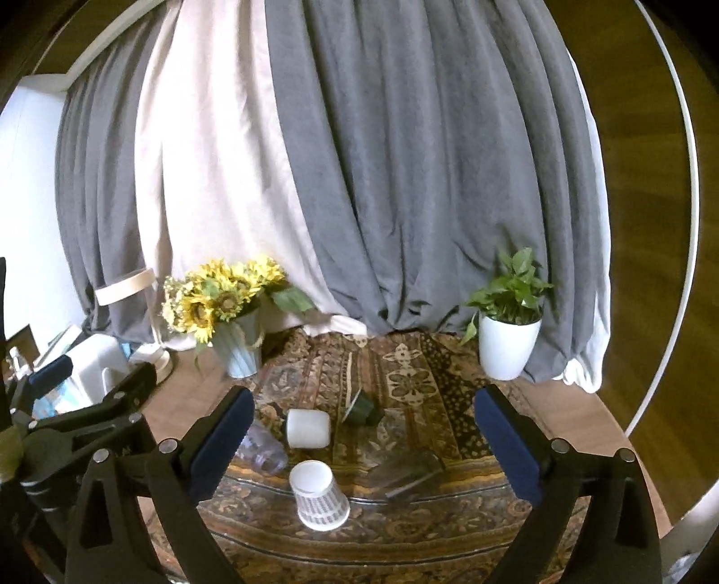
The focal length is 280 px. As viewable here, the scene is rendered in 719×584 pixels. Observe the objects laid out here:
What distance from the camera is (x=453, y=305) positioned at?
60.7 centimetres

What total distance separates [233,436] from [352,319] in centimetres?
66.0

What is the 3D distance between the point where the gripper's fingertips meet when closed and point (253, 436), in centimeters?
32.6

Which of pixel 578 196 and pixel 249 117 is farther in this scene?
pixel 249 117

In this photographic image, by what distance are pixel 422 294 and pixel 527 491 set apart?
1.788 ft

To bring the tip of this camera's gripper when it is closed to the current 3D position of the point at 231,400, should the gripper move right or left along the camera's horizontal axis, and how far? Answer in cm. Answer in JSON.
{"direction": "left", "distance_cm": 5.1}

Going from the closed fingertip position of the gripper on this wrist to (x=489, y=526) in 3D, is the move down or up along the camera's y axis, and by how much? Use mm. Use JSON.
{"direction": "down", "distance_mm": 254}

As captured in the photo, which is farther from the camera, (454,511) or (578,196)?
(578,196)

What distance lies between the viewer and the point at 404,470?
309mm

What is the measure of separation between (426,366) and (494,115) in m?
0.566

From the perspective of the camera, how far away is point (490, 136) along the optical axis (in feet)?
1.387

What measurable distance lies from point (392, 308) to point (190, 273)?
468mm

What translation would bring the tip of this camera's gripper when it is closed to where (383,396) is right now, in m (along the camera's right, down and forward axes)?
(0.041, 0.142, 0.411)

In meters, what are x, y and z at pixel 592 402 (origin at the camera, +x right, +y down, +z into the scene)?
(0.500, 0.205, 0.421)

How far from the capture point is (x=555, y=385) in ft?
1.630

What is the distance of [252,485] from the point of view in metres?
0.338

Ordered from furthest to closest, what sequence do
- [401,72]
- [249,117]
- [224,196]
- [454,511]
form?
[224,196] > [249,117] > [401,72] > [454,511]

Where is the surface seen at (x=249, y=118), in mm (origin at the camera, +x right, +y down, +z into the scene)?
(-254, -424, 473)

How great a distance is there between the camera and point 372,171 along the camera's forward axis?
512 millimetres

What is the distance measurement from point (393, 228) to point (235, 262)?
1.293 feet

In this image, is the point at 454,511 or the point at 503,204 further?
the point at 503,204

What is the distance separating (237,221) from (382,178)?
0.359 metres

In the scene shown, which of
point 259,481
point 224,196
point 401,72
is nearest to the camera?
point 259,481

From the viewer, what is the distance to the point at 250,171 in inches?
20.65

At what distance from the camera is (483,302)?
0.486 m

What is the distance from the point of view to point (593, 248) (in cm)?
38.4

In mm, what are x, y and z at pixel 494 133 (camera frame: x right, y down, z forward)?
(254, -336, 412)
